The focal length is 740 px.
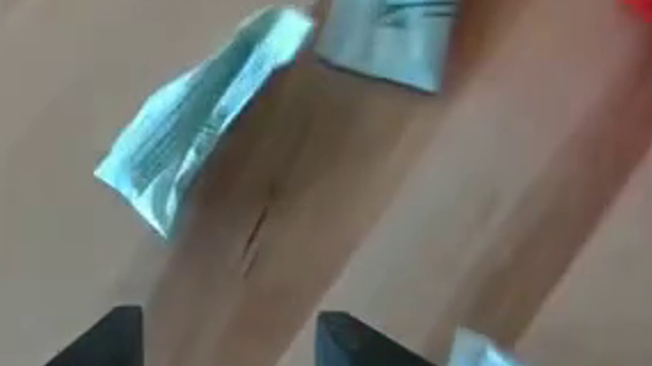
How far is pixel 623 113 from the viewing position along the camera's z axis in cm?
19.5

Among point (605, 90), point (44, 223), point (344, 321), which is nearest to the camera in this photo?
point (344, 321)

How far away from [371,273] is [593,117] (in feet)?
0.213

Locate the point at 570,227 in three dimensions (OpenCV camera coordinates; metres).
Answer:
(0.057, 0.011, 0.191)

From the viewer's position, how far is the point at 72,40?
17.7 centimetres

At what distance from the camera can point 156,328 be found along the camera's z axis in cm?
17.5

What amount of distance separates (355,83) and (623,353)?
90 mm

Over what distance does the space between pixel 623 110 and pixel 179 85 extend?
0.106m

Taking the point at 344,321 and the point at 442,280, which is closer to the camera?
the point at 344,321

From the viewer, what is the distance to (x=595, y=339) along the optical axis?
0.190 meters

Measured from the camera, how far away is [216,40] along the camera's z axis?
18.3 centimetres

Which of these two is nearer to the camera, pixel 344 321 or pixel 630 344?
pixel 344 321

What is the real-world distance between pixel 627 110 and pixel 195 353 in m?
0.119

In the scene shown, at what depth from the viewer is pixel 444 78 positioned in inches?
7.49

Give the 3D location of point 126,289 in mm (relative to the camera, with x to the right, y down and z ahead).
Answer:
(-48, 26, 174)

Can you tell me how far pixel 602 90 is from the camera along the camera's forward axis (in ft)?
0.641

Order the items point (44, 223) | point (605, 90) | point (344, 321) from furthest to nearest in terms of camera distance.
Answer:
point (605, 90), point (44, 223), point (344, 321)

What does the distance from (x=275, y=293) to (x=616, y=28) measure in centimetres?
10.4

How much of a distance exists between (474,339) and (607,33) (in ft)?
0.264

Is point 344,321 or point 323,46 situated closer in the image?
point 344,321

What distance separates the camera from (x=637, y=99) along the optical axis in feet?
0.644

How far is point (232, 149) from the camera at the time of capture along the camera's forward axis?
0.595ft

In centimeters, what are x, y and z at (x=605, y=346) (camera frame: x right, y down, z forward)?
(6.4, 3.9, 19.0)
